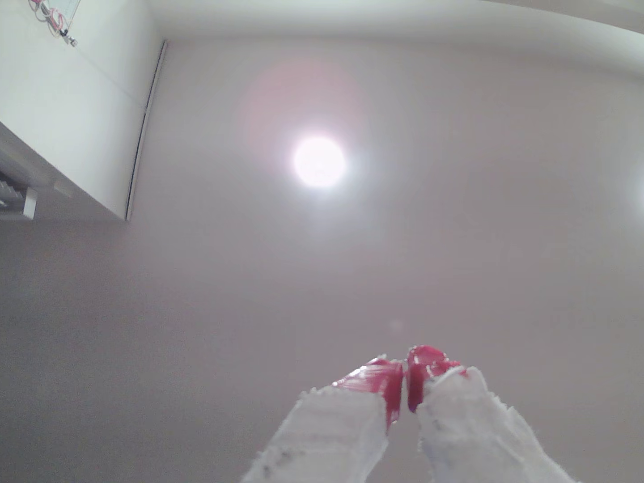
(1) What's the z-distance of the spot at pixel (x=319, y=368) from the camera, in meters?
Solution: Close to 0.90 m.
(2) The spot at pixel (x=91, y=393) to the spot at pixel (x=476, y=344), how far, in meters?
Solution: Best guess: 0.71 m.
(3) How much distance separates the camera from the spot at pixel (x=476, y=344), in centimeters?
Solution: I'd say 90 cm.
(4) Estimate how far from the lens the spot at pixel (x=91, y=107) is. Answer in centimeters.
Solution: 80 cm or so.
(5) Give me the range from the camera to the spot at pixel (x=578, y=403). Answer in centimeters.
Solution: Depth: 87 cm.
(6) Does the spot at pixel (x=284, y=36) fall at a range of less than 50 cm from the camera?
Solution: no
